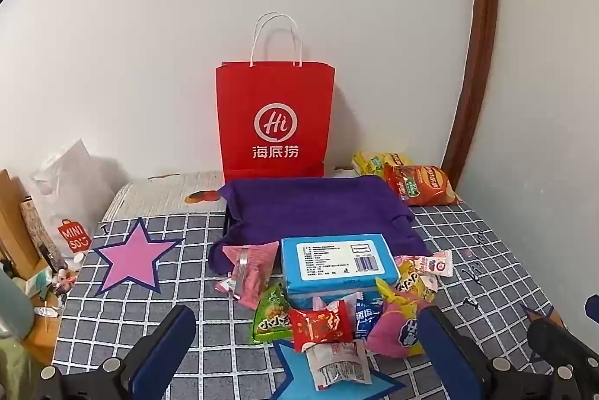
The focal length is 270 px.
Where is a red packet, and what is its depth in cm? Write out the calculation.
Position in the image: (329, 324)
Edges: (292, 331), (349, 321)
Size in the image = sqrt((349 - 292)**2 + (331 - 321)**2) = 58 px
Real size ~ 7.0 cm
Depth = focal length * real size / size in the image = 270 * 7.0 / 58 = 32.6 cm
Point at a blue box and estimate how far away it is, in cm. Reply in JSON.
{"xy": [332, 267], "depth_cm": 34.7}
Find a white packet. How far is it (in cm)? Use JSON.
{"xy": [334, 363], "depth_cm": 27.9}
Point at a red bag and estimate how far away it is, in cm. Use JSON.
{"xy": [274, 107], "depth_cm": 46.7}
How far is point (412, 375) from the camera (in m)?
0.281
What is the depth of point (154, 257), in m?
0.402
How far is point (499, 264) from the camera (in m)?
0.447
